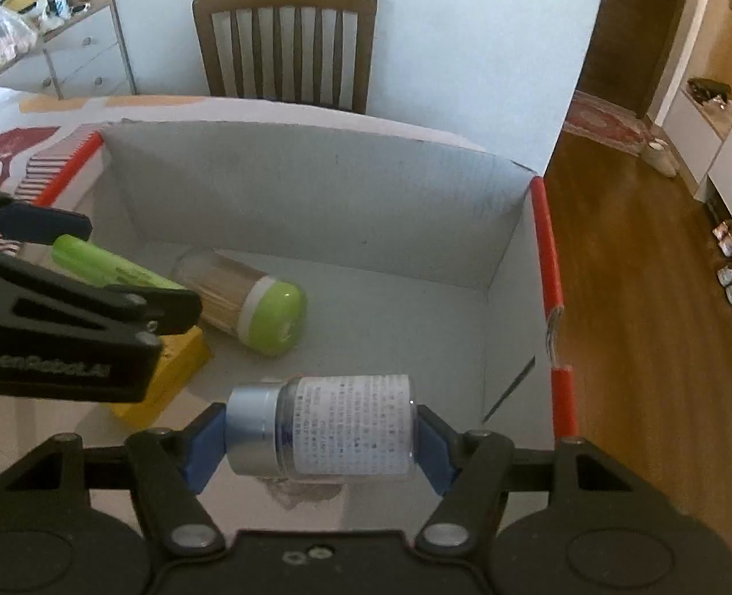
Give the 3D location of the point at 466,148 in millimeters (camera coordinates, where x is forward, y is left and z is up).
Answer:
(218, -56, 80)

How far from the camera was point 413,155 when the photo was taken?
0.23 m

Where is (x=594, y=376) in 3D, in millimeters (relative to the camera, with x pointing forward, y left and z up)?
(1142, -696, -227)

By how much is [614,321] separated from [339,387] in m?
1.42

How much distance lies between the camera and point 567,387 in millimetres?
143

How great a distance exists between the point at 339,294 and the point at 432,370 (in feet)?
0.26

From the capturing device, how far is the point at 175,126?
8.91 inches

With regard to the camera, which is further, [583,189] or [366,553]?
[583,189]

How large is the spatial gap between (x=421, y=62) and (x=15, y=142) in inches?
36.24

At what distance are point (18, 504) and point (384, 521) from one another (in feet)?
0.62

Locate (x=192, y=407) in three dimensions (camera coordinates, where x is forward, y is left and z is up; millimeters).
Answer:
(231, 102, -65)

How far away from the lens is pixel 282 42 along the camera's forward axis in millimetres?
955

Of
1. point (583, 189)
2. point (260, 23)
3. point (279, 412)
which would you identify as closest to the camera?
point (279, 412)

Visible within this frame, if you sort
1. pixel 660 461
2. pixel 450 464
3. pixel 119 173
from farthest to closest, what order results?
1. pixel 660 461
2. pixel 119 173
3. pixel 450 464

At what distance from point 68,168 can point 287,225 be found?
150mm

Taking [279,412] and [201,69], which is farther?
[201,69]

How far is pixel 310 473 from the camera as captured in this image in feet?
0.40

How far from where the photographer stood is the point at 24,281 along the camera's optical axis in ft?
0.29

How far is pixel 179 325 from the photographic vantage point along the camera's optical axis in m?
0.15

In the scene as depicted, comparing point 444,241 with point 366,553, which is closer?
point 366,553

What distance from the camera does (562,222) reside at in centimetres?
152.8

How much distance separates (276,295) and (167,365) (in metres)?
0.07

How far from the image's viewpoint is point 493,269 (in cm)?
27.9
